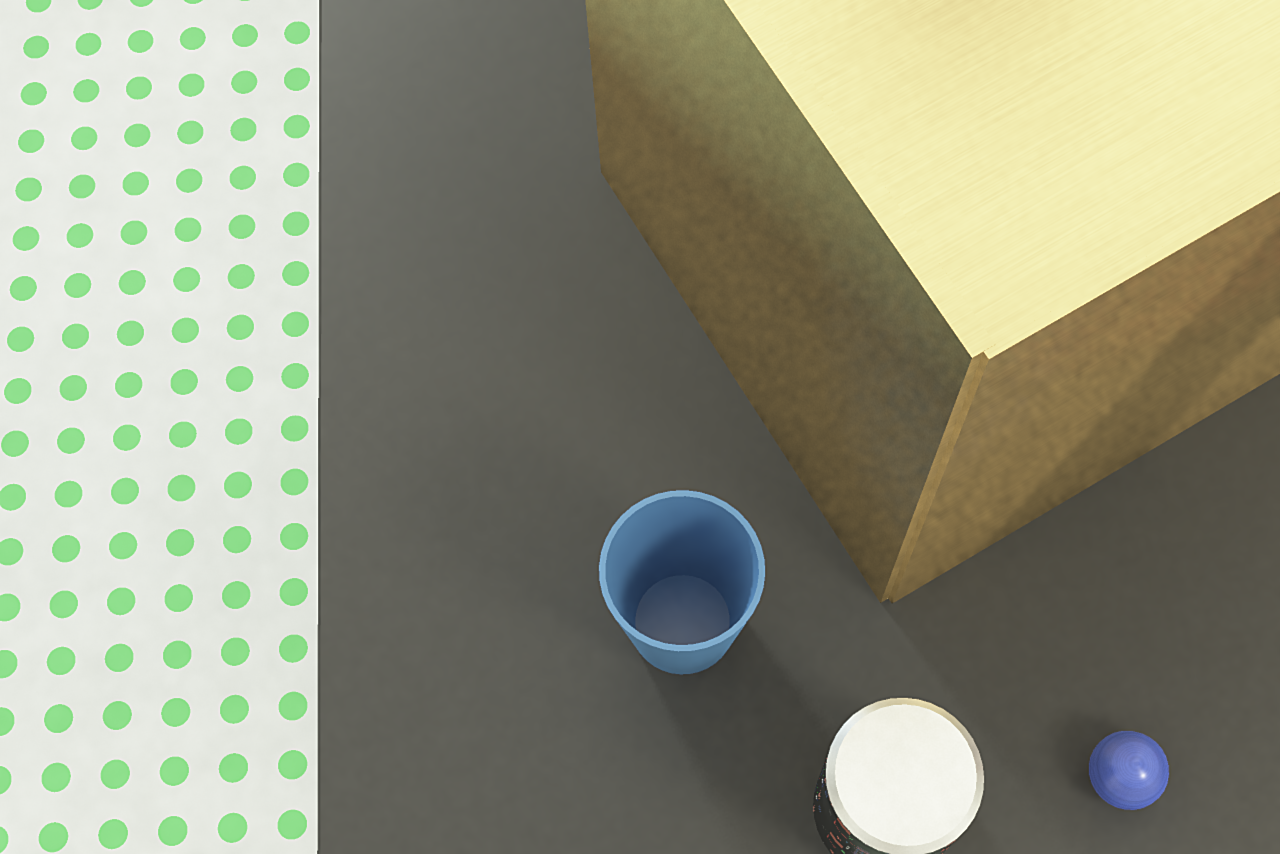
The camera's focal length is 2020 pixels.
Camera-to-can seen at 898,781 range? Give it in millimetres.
945 mm
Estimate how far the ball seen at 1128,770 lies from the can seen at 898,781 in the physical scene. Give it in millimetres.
143 mm
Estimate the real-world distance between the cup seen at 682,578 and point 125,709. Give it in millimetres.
1056 mm
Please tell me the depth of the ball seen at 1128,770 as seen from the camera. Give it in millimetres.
1015 mm
